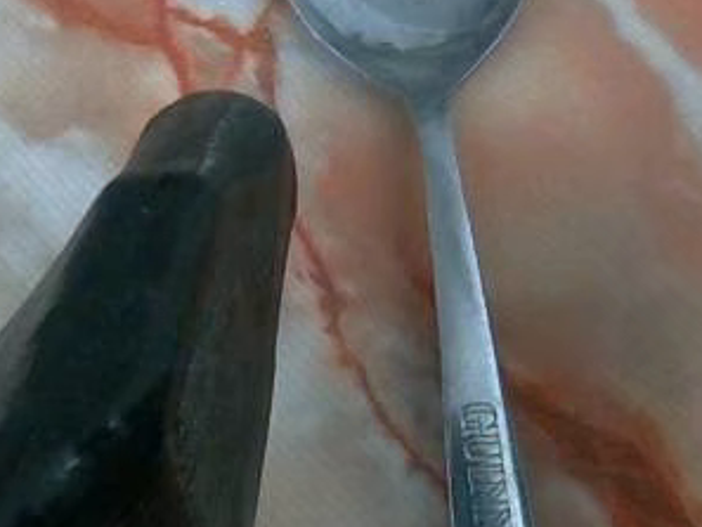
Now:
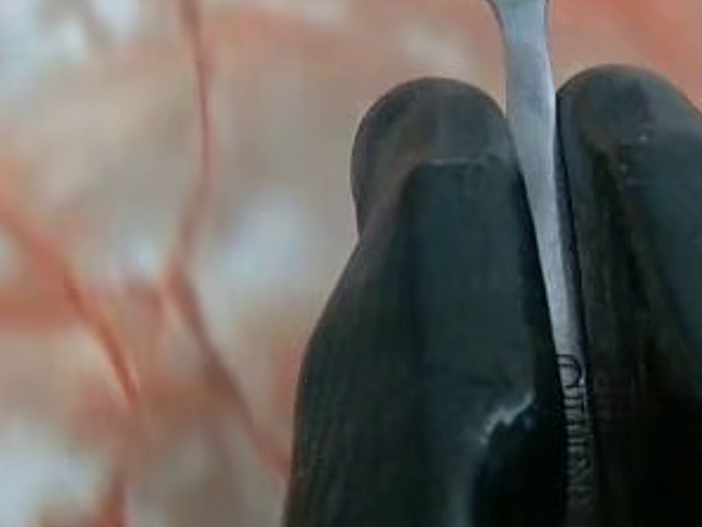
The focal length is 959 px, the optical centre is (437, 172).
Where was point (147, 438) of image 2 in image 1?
hidden
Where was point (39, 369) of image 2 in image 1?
[112, 90]
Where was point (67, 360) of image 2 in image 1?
[140, 88]
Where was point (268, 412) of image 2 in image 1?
[313, 197]
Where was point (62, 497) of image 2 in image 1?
hidden
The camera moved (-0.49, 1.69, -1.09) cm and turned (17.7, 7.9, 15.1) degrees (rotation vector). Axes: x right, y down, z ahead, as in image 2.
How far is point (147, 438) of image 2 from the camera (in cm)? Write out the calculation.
Same point in image 1: hidden, so can't triangulate
Estimated depth ≈ 13.4 cm
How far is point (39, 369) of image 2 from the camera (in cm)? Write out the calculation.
Same point in image 1: (112, 90)
Lens distortion: small
Without the rotation = (112, 90) rotated by (-17.7, -7.9, -15.1) degrees = (-29, 508)
Disparity in y = 508 − 369 = 139 px
Pixels from centre = 508 − 172 = 336 px
Depth = (focal length × move down − pixels from centre × move ahead) ÷ disparity = (959 × 1.69 − 336 × (-1.09)) ÷ 139 = (1620.71 − (-366.24)) ÷ 139 = 1986.95 ÷ 139 = 14.3 cm
